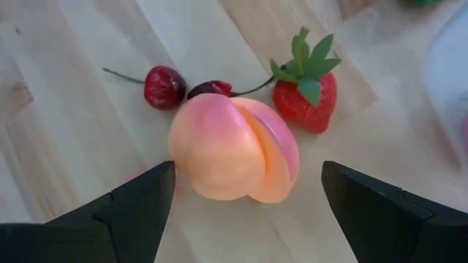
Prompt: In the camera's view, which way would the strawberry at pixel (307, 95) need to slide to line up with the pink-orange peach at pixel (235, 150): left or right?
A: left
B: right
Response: A

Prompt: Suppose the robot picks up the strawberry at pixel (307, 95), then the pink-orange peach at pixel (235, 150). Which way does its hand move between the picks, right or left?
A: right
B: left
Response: B

